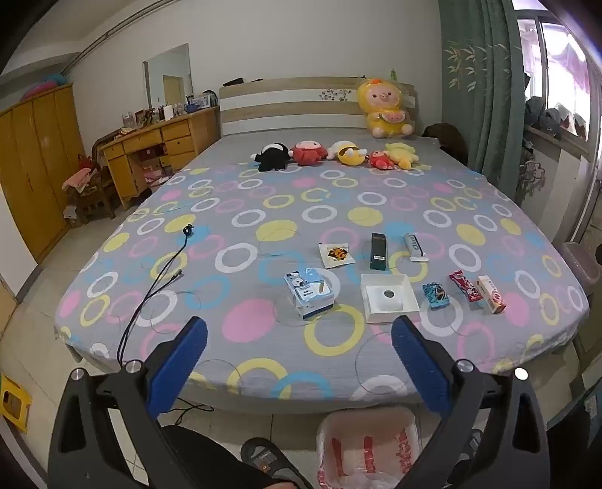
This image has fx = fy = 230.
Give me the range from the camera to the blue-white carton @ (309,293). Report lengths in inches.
15.3

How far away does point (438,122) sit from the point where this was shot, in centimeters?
163.5

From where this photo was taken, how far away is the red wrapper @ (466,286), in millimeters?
388

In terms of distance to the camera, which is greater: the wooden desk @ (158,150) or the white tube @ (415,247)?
wooden desk

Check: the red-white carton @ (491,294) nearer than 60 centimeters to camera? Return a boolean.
true

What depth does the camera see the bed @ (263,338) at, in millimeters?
370

